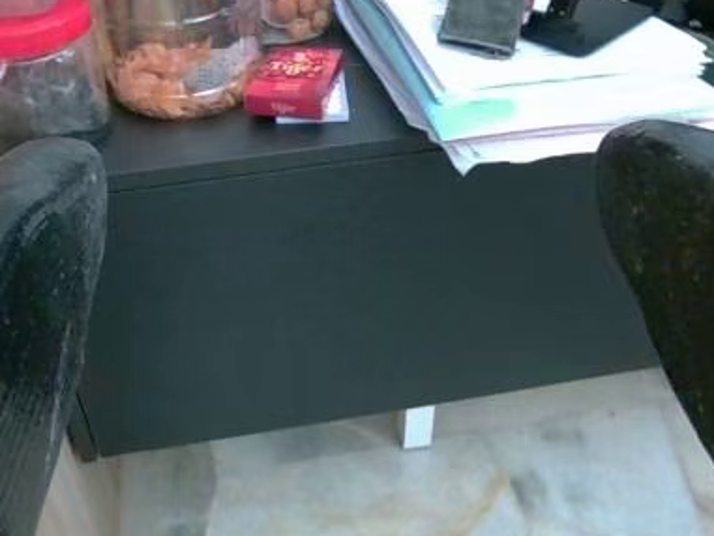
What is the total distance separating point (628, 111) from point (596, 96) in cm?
2.4

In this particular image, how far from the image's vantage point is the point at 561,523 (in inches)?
37.15

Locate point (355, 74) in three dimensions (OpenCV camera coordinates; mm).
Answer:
(-3, -166, 642)

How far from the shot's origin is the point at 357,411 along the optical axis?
29.78 inches

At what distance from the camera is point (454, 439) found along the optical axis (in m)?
1.019

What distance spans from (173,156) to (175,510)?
1.789 ft

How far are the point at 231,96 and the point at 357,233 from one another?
0.150 metres

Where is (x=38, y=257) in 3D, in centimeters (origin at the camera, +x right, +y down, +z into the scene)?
(-3.0, -0.1, 6.8)

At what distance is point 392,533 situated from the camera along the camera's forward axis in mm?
926

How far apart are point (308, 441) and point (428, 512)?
0.171 m

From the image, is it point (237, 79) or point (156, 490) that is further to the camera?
point (156, 490)

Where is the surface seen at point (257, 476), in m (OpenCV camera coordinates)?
(-0.127, 0.258, 0.971)

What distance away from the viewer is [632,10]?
0.598 m

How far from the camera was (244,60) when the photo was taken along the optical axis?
0.602m

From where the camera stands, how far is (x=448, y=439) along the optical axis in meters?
1.019

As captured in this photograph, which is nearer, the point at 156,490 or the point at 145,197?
the point at 145,197

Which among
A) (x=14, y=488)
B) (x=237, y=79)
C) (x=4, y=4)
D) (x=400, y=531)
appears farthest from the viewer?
(x=400, y=531)

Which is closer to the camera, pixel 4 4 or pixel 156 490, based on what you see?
pixel 4 4

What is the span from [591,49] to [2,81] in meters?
0.420

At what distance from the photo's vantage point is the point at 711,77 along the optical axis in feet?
2.055

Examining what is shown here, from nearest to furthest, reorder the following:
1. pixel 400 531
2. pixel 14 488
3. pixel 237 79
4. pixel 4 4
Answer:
pixel 14 488, pixel 4 4, pixel 237 79, pixel 400 531

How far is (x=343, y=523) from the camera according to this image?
3.051ft

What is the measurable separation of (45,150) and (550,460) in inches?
39.00
